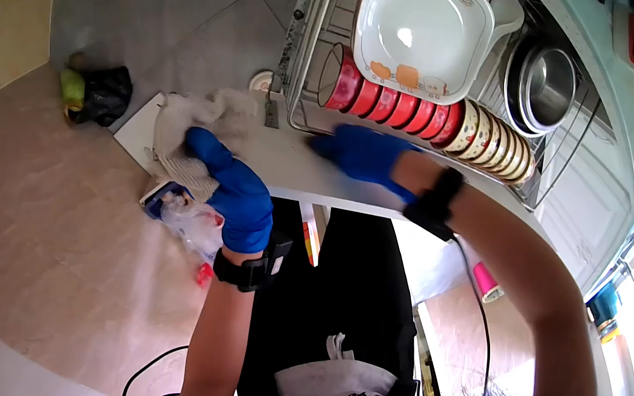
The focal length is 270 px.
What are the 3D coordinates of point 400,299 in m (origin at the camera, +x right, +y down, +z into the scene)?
(0.147, 0.169, 0.425)

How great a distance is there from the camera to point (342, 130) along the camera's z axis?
12.93 inches

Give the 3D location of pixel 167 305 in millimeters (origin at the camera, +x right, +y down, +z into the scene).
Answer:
(-508, 366, 774)

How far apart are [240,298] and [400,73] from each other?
1.133ft

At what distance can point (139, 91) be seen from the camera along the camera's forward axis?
0.763 metres

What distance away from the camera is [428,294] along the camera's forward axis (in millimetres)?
2009

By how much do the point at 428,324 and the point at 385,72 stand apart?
217.0cm

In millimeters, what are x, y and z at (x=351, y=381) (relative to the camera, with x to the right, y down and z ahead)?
(51, 231, 287)

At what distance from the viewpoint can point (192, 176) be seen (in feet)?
0.569

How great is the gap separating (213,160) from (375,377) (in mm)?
333

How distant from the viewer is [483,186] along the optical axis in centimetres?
53.2

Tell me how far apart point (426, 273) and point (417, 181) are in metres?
1.921

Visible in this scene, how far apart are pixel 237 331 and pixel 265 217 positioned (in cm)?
13.0

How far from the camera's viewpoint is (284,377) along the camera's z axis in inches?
11.57

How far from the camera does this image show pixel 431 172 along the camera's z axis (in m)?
0.238

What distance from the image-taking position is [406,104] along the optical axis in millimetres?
414

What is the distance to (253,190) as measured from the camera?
213mm
